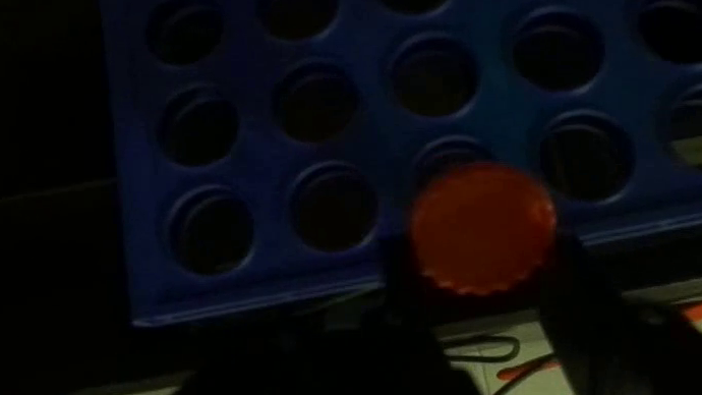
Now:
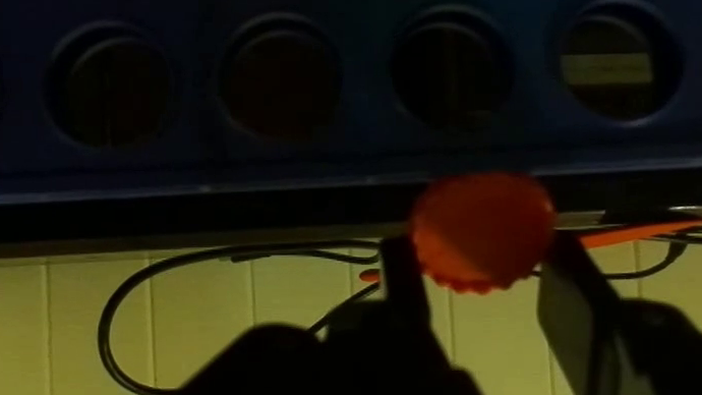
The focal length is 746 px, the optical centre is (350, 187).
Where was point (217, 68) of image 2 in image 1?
[409, 183]
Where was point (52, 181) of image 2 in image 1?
[302, 282]
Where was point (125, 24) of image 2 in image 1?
[339, 162]
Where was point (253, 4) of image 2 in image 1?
[429, 133]
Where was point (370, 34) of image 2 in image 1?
[519, 141]
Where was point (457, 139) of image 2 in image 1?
[600, 209]
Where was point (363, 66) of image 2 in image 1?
[518, 165]
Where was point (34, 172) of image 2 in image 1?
[288, 277]
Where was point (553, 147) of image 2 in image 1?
[678, 203]
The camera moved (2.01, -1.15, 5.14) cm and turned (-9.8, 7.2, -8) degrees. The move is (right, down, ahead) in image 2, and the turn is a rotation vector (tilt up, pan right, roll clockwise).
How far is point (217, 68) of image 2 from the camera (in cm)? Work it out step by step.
Same point in image 1: (409, 183)
Lens distortion: small
Corrected for the turn = (409, 183) rotated by (9.8, -7.2, 8) degrees = (324, 56)
Disparity in x = 324 − 217 = 107 px
Pixels from centre = 324 − 350 = -26 px
Depth = (focal length × move right − pixels from centre × move ahead) ÷ disparity = (746 × 2.01 − (-26) × 5.14) ÷ 107 = (1499.46 − (-133.64)) ÷ 107 = 1633.1 ÷ 107 = 15.3 cm
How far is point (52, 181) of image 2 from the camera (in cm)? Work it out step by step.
Same point in image 1: (302, 282)
Lens distortion: small
Corrected for the turn = (302, 282) rotated by (9.8, -7.2, 8) degrees = (203, 140)
Disparity in x = 203 − 52 = 151 px
Pixels from centre = 203 − 350 = -147 px
Depth = (focal length × move right − pixels from centre × move ahead) ÷ disparity = (746 × 2.01 − (-147) × 5.14) ÷ 151 = (1499.46 − (-755.58)) ÷ 151 = 2255.04 ÷ 151 = 14.9 cm
